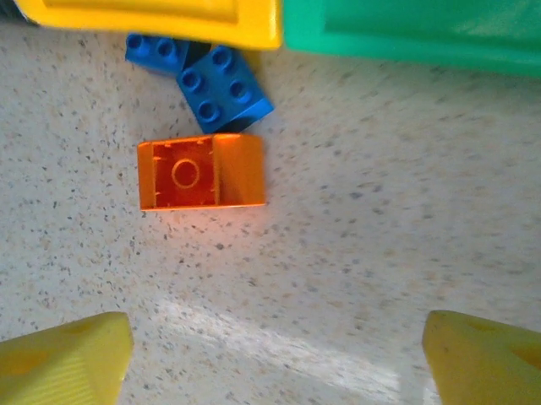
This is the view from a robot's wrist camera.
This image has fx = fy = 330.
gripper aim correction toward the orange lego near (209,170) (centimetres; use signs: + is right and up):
-2.9, 2.2
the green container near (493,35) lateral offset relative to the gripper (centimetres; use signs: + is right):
6.9
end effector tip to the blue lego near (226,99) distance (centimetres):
9.7
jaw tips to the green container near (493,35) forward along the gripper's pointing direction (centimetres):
4.9
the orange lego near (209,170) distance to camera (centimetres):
14.4
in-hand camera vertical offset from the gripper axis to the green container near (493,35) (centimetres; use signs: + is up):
7.5
